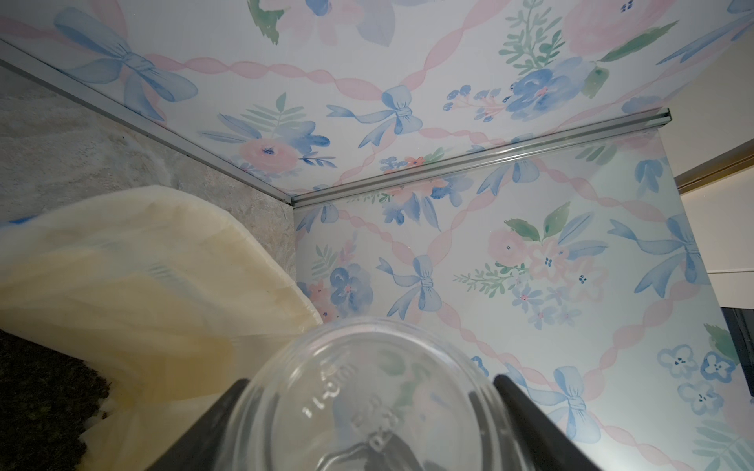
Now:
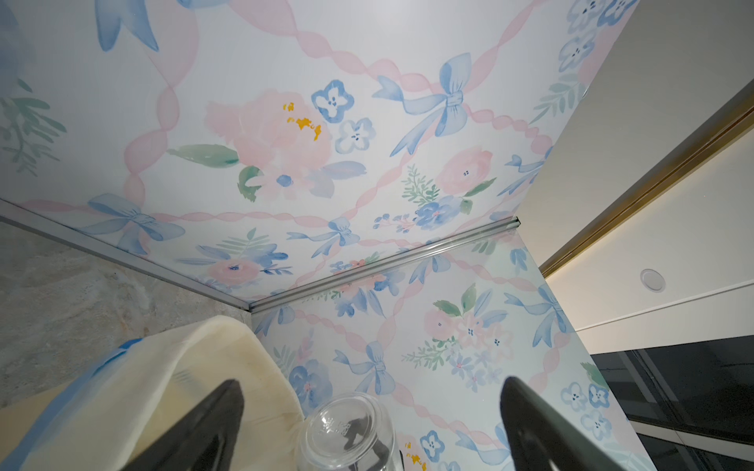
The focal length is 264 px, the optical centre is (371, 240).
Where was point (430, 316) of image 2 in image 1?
[498, 236]
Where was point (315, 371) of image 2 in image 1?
[356, 275]
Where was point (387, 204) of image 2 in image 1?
[471, 66]
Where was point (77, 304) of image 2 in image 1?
[78, 167]
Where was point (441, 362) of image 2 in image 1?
[501, 290]
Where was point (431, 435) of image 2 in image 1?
[475, 360]
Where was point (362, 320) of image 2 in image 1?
[413, 230]
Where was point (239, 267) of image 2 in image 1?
[274, 151]
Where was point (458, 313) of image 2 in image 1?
[537, 238]
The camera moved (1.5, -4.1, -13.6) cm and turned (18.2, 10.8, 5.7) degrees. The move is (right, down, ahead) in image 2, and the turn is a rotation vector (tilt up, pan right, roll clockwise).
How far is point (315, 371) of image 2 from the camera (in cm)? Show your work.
Same point in image 1: (356, 275)
Lens distortion: small, but non-square pixels can throw off triangulation
Depth ≈ 80.7 cm
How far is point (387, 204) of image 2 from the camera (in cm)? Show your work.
Same point in image 1: (471, 66)
Lens distortion: small, but non-square pixels can throw off triangulation
Depth ≈ 64.4 cm
